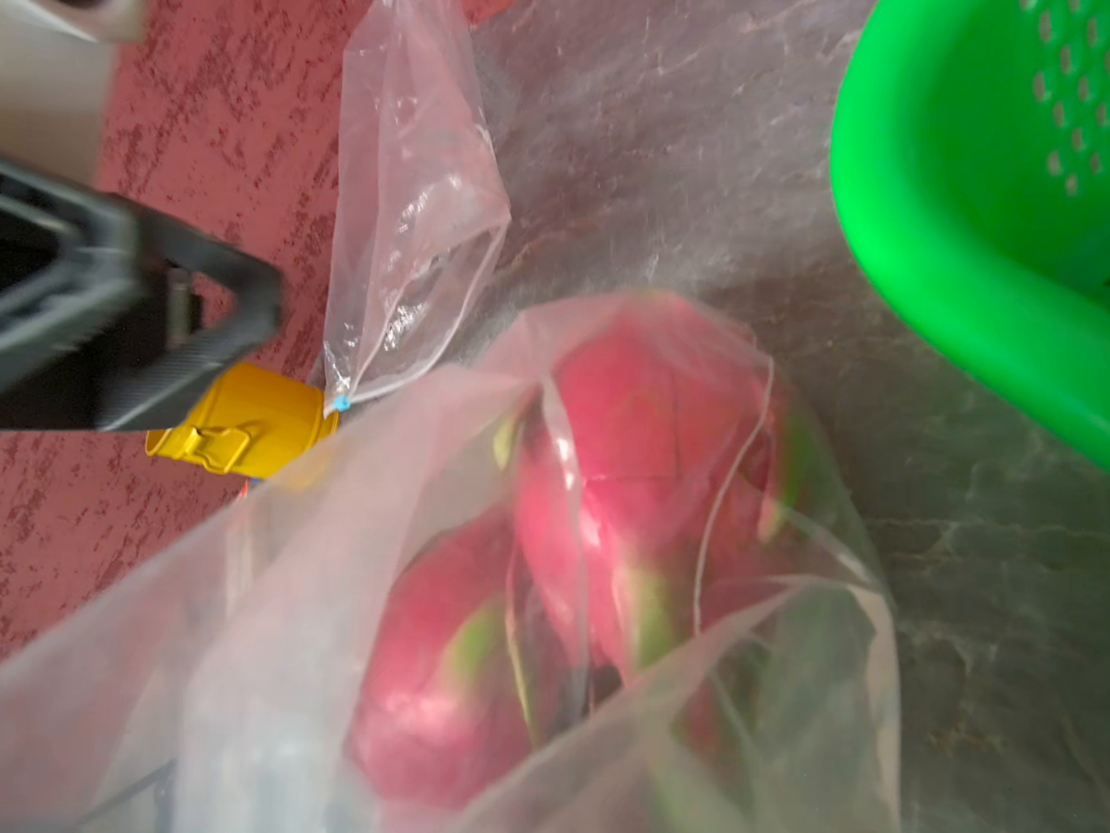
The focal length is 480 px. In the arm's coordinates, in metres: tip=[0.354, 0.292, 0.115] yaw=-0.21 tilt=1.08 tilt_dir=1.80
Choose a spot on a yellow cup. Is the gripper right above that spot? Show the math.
Yellow cup: at (258, 420)
Where the gripper would land: (779, 691)
Error right in the image ~ -0.376 m
Error up in the image ~ 0.182 m
Image right, in the arm's axes = (cos(yaw), sin(yaw)) = (cos(-0.21), sin(-0.21)) = (0.978, -0.208)
Image up, in the arm's axes = (-sin(yaw), cos(yaw)) = (0.208, 0.978)
Move = error right * image right + error up * image up = -0.376 * (0.978, -0.208) + 0.182 * (0.208, 0.978) = (-0.330, 0.256) m
Target = tip + move = (0.354, 0.292) + (-0.330, 0.256) = (0.024, 0.548) m
Length of the move = sqrt((-0.330)**2 + 0.256**2) = 0.418 m
Lined up (within 0.02 m)? 0.418 >= 0.02, so no
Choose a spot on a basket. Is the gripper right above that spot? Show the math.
Basket: at (1061, 141)
Where the gripper would land: (779, 691)
Error right in the image ~ 0.112 m
Error up in the image ~ 0.126 m
Image right, in the arm's axes = (cos(yaw), sin(yaw)) = (cos(-0.21), sin(-0.21)) = (0.978, -0.208)
Image up, in the arm's axes = (-sin(yaw), cos(yaw)) = (0.208, 0.978)
Move = error right * image right + error up * image up = 0.112 * (0.978, -0.208) + 0.126 * (0.208, 0.978) = (0.136, 0.100) m
Target = tip + move = (0.354, 0.292) + (0.136, 0.100) = (0.490, 0.392) m
Length of the move = sqrt(0.136**2 + 0.100**2) = 0.169 m
Lined up (within 0.02 m)? 0.169 >= 0.02, so no
